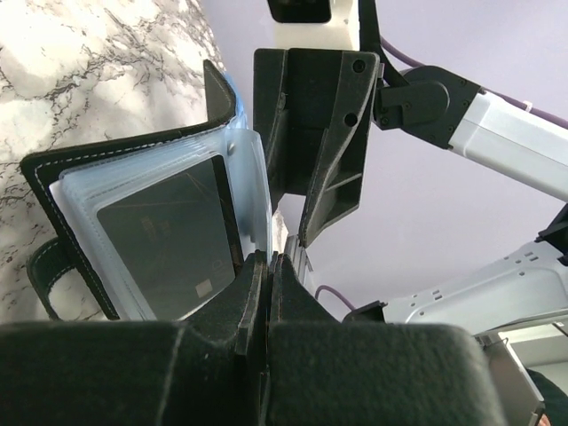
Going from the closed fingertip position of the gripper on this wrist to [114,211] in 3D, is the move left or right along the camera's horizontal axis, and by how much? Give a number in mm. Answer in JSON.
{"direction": "left", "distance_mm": 63}

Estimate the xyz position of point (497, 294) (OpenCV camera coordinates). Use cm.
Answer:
(22.0, 8.0, 36.0)

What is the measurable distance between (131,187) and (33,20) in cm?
14.7

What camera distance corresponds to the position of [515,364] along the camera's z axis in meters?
0.743

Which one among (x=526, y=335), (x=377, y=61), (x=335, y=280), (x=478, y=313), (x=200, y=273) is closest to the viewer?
(x=200, y=273)

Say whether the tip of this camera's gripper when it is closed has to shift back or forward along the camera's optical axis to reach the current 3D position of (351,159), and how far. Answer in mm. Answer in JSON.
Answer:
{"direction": "forward", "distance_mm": 87}

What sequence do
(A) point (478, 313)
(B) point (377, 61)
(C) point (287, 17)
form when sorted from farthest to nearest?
1. (A) point (478, 313)
2. (C) point (287, 17)
3. (B) point (377, 61)

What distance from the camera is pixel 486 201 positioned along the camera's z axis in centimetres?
63.9

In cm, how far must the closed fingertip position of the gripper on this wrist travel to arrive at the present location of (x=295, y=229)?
55.7

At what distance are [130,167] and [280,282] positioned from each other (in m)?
0.080

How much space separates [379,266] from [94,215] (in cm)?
65.7

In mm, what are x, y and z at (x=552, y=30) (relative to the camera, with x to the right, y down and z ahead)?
(395, -278, 513)

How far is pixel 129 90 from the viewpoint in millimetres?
278

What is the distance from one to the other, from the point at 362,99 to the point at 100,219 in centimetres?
15.4

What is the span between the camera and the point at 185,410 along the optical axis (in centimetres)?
3.7

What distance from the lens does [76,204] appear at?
0.133m

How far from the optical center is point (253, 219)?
0.174m

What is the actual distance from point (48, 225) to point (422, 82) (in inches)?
10.94

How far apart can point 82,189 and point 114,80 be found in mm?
167

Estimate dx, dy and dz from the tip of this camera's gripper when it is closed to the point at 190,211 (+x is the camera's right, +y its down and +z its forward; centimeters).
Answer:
(-3.7, -2.1, 0.8)

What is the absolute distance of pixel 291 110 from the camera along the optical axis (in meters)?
0.237

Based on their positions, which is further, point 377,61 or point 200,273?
point 377,61

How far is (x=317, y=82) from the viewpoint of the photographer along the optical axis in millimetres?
227

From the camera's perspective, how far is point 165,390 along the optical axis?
1.22 inches

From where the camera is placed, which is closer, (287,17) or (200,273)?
(200,273)

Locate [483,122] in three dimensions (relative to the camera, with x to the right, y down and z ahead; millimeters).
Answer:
(167, -81, 293)

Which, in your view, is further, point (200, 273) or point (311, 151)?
point (311, 151)
